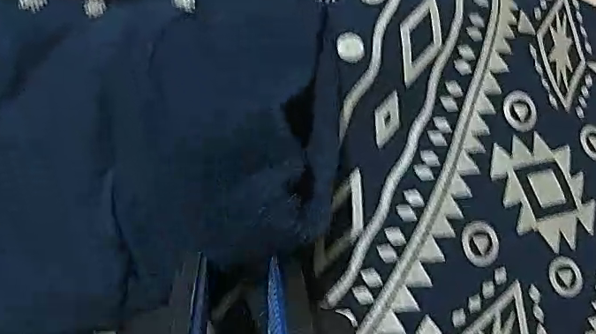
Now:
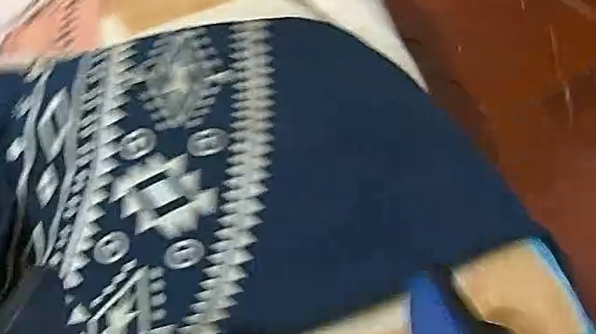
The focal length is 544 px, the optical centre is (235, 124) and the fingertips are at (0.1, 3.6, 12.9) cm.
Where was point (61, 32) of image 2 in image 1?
out of view
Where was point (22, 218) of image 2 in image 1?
[339, 151]
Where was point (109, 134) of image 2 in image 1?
[488, 83]
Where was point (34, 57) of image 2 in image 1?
out of view
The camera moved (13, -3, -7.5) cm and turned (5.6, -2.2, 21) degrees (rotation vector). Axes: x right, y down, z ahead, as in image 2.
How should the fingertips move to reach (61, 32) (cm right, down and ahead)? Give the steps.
Match in image 1: out of view, so can't triangulate
Estimated depth: about 28.2 cm
Right of the camera: about -9.5 cm
Down from the camera: about -5.0 cm
From the fingertips = (right, down, depth) - fingertips = (-9.5, -5.0, 28.2) - (0.1, 3.6, 12.9) = (-9.6, -8.6, 15.3) cm
Between the fingers? no
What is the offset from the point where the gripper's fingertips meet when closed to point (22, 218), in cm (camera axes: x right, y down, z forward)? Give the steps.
Match in image 1: (339, 151)
Lens distortion: large, but it has little effect on this depth
Corrected for the turn = (339, 151) rotated by (-5.6, 2.2, -21) degrees = (374, 160)
Parallax in x = 374 - 22 = 352 px
Pixels from centre = 374 - 235 = 139 px
Depth = (focal length * move right - pixels from centre * move ahead) / parallax = (544 * 13 - 139 * (-7.5)) / 352 = (7072 - (-1042.5)) / 352 = 8114.5 / 352 = 23.1 cm
Right of the camera: about -9.7 cm
Down from the camera: about 4.2 cm
From the fingertips = (right, down, depth) - fingertips = (-9.7, 4.2, 23.1) - (0.1, 3.6, 12.9) = (-9.8, 0.6, 10.2) cm
Between the fingers? no
